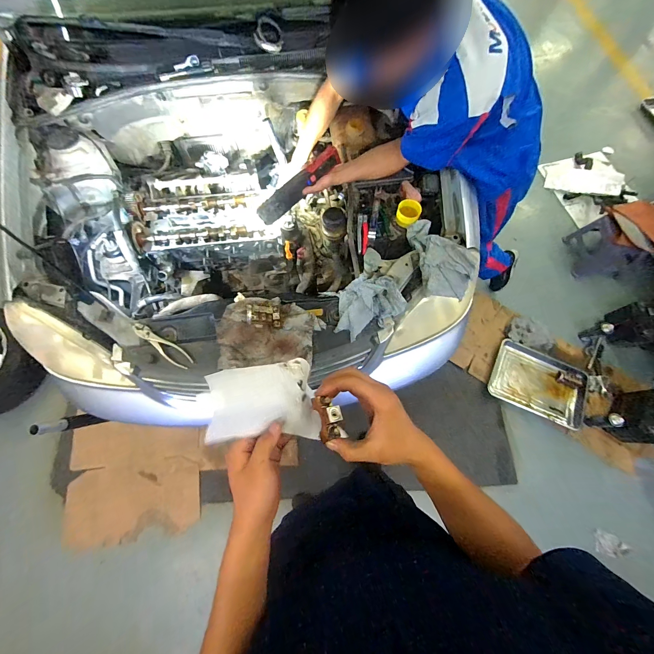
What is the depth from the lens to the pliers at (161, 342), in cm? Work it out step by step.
Edges: (135, 321), (193, 364)
Real size across the line of sight: about 20.6 cm
Size in the image = sqrt((193 - 135)^2 + (364 - 321)^2) = 72 px
Focal length: about 300 px
Depth = focal length * real size / size in the image = 300 * 20.6 / 72 = 85.8 cm
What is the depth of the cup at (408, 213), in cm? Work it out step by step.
Edges: (407, 198), (407, 228)
Real size across the line of sight: about 9.3 cm
Size in the image = 228 - 198 = 30 px
Depth = focal length * real size / size in the image = 300 * 9.3 / 30 = 93.0 cm
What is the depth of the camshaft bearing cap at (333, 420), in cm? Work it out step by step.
Edges: (323, 395), (334, 439)
Real size across the line of sight: about 5.6 cm
Size in the image = sqrt((334 - 323)^2 + (439 - 395)^2) = 45 px
Depth = focal length * real size / size in the image = 300 * 5.6 / 45 = 37.3 cm
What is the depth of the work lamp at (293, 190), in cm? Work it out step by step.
Edges: (261, 219), (336, 150)
Real size across the line of sight: about 29.9 cm
Size in the image = sqrt((336 - 261)^2 + (219 - 150)^2) = 102 px
Depth = focal length * real size / size in the image = 300 * 29.9 / 102 = 87.9 cm
